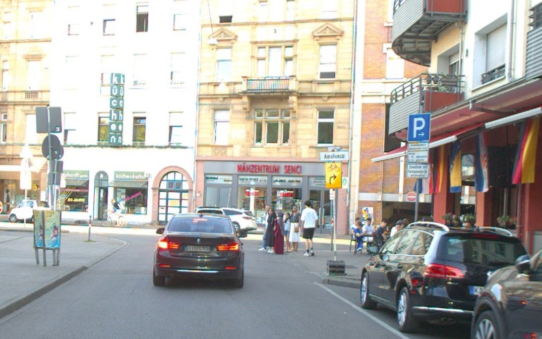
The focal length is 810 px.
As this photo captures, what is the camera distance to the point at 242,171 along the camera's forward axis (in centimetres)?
5431

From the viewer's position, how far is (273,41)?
54382 mm

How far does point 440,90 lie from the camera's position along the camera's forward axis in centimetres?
2602

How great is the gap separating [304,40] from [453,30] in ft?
95.7

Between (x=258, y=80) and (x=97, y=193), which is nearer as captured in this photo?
(x=258, y=80)

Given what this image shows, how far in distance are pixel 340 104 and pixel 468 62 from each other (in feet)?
96.0

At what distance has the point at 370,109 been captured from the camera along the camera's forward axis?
170ft

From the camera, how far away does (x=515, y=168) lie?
743 inches

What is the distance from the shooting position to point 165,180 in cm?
5627

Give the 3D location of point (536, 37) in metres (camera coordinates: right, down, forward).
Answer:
(4.95, -2.34, 15.63)

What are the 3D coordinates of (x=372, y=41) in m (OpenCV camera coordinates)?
(6.37, -7.67, 52.14)

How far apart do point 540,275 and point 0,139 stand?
58085 mm

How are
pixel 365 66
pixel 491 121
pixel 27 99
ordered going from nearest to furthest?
1. pixel 491 121
2. pixel 365 66
3. pixel 27 99

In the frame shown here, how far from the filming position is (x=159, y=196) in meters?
56.4

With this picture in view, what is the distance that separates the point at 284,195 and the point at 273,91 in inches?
258

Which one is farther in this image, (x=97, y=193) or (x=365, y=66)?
(x=97, y=193)

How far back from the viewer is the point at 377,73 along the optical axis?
170ft

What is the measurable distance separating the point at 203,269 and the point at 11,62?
49.8 metres

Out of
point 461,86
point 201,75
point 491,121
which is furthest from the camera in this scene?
point 201,75

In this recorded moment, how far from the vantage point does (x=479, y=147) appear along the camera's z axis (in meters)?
22.2

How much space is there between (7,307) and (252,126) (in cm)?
4340

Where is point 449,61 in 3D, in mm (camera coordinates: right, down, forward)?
(5628, -3220, 26171)

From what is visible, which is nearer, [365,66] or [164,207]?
[365,66]
